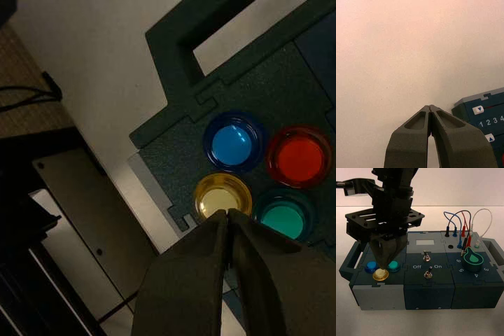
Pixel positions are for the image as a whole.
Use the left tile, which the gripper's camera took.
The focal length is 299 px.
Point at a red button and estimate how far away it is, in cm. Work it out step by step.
Position in the image: (298, 156)
Edges: (266, 156), (331, 156)
Span in the image = 331 − 266 = 65 px
True span ≈ 3.0 cm
Distance from the camera = focal length × true span ÷ span in the image = 299 × 3.0 ÷ 65 = 13.8 cm
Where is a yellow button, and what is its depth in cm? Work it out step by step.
Position in the image: (222, 195)
Edges: (193, 196), (250, 192)
Span in the image = √((250 − 193)² + (196 − 192)²) = 57 px
True span ≈ 3.1 cm
Distance from the camera = focal length × true span ÷ span in the image = 299 × 3.1 ÷ 57 = 16.3 cm
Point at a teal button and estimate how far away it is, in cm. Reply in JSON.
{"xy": [283, 219], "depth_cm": 15.0}
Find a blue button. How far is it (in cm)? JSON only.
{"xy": [232, 143], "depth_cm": 14.8}
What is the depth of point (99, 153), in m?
0.273
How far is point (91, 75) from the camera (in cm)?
25.5
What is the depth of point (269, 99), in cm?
14.4
